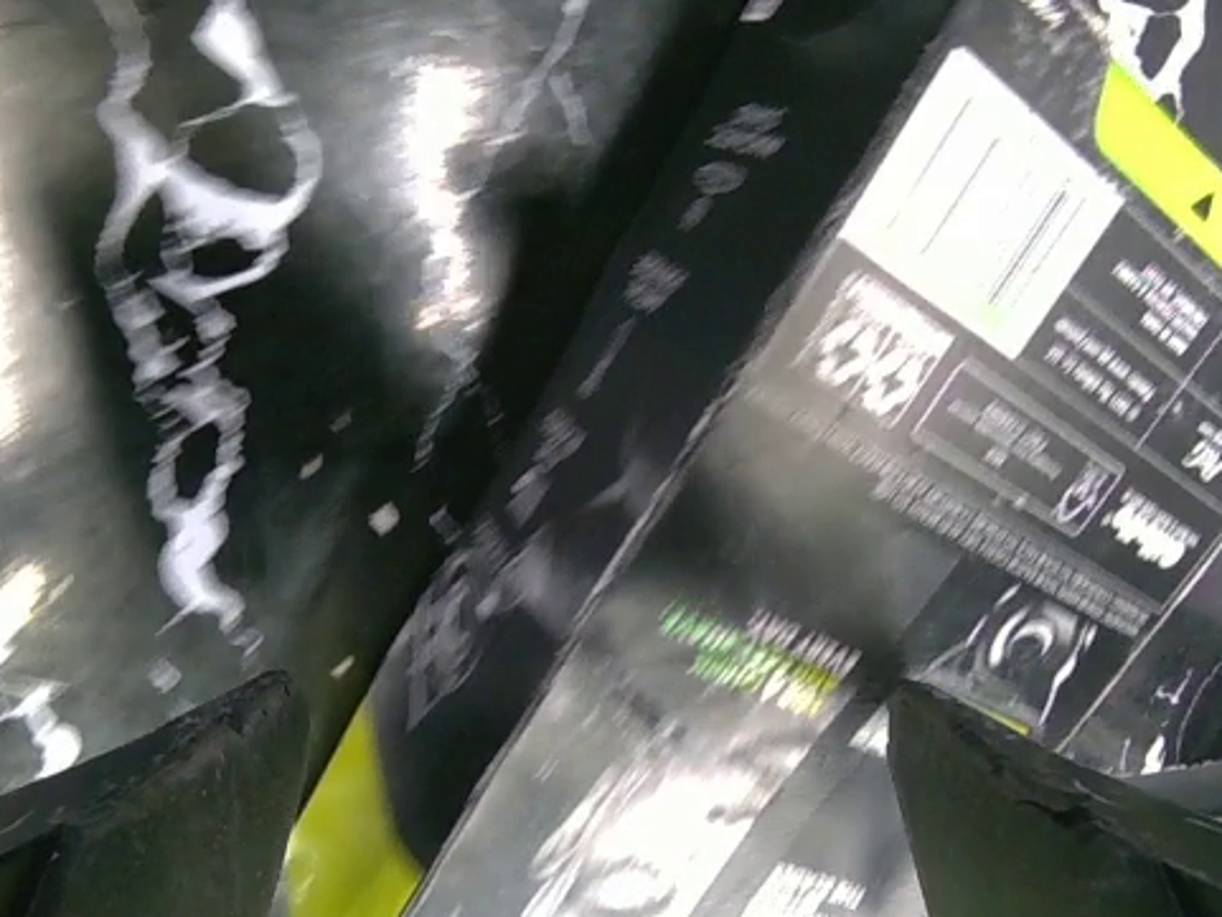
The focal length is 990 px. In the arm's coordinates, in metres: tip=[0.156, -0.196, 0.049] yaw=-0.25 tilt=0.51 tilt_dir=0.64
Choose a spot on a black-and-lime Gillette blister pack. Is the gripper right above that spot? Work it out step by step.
Black-and-lime Gillette blister pack: at (948, 361)
Where the gripper would land: (603, 701)
Error right in the picture ≈ 0.041 m
Error up in the picture ≈ 0.053 m
Picture right, in the arm's axes = (cos(yaw), sin(yaw)) = (cos(-0.25), sin(-0.25)) = (0.969, -0.247)
Picture up, in the arm's axes = (-sin(yaw), cos(yaw)) = (0.247, 0.969)
Move = error right · picture right + error up · picture up = 0.041 · (0.969, -0.247) + 0.053 · (0.247, 0.969) = (0.053, 0.041) m
New position = tip + move = (0.156, -0.196) + (0.053, 0.041) = (0.209, -0.155) m
Distance to move = √(0.053² + 0.041²) = 0.067 m
Lined up (within 0.02 m)? 0.067 ≥ 0.02, so no
